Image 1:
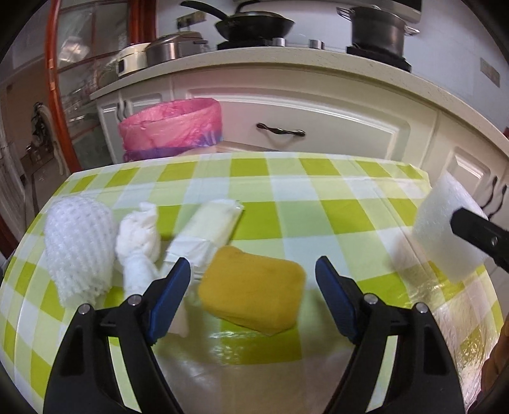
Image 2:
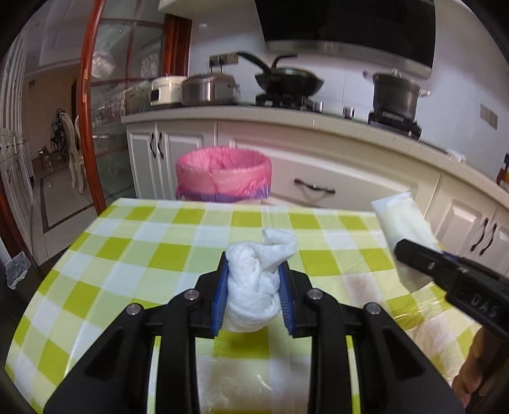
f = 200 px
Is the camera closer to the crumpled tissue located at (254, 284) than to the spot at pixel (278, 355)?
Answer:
Yes.
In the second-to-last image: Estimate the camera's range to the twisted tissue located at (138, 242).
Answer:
5.5 in.
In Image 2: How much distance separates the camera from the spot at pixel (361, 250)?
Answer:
11.9 in.
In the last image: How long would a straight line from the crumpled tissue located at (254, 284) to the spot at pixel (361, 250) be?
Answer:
11.0 in.
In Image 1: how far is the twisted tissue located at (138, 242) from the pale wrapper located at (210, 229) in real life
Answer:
2.5 in.
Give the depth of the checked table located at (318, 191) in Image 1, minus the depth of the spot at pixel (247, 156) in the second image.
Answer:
-12.8 in.
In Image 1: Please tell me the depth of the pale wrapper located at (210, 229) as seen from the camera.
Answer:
6.5 in.
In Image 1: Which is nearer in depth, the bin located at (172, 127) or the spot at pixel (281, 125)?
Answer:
The bin located at (172, 127).
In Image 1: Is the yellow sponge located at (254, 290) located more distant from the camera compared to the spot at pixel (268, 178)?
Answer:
No.
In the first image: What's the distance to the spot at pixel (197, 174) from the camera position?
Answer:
11.0 in.
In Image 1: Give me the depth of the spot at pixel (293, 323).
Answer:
4.3 in.
